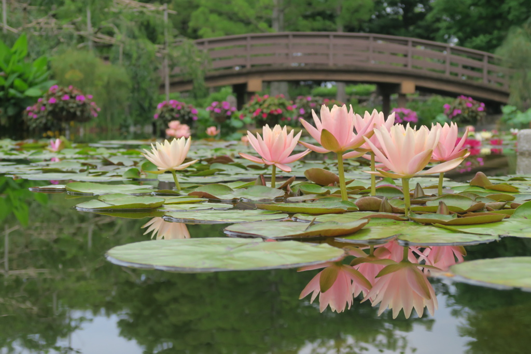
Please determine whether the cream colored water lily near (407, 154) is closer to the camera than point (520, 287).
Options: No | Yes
No
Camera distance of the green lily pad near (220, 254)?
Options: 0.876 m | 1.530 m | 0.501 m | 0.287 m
0.876 m
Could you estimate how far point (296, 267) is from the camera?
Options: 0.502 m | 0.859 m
0.859 m
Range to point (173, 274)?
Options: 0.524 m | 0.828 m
0.828 m
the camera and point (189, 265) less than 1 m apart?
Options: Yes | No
Yes
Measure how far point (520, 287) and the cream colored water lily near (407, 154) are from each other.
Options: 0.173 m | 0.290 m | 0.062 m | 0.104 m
0.290 m
